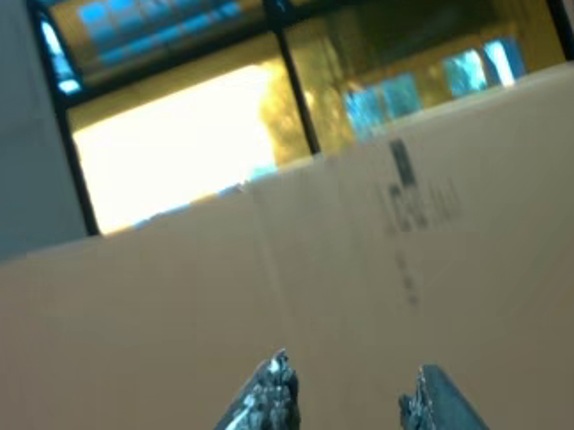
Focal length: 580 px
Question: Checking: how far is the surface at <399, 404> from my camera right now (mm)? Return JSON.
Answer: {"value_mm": 810}

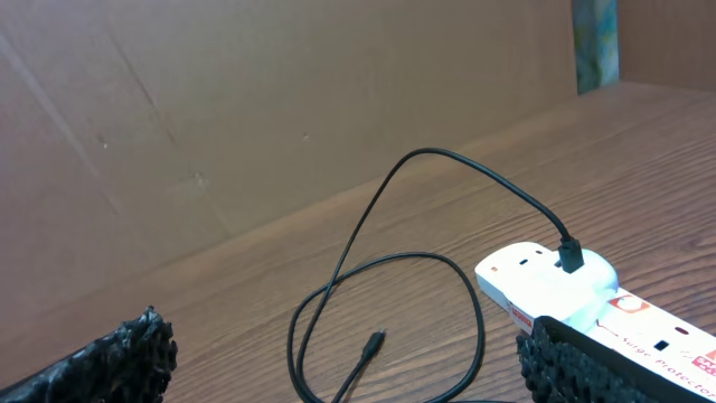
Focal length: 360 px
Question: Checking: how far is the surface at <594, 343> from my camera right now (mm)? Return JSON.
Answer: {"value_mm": 74}

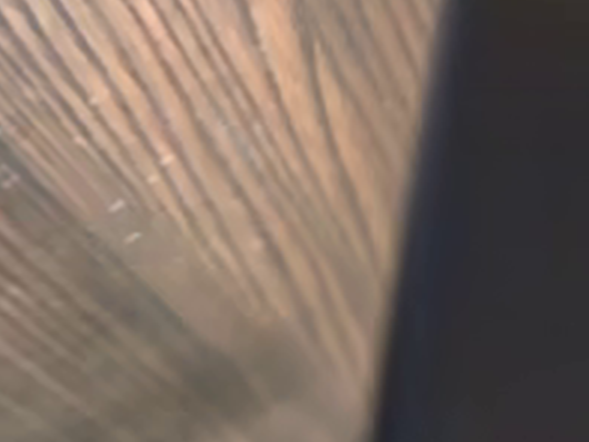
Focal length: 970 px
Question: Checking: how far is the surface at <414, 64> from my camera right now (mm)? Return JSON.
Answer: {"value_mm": 292}

